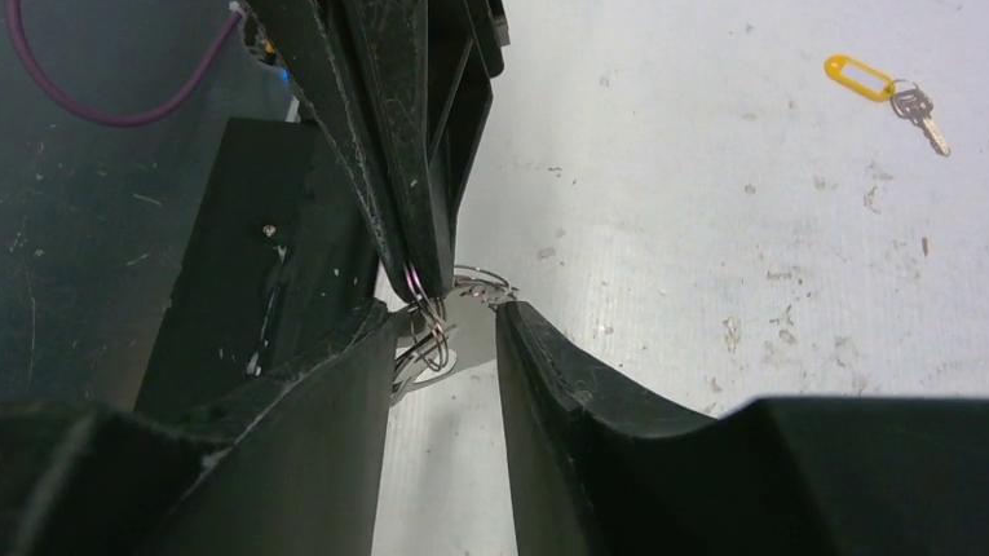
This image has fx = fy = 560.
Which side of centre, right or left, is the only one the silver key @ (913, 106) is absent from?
left
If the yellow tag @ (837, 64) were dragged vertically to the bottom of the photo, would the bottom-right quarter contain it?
yes
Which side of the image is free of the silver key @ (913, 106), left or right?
left
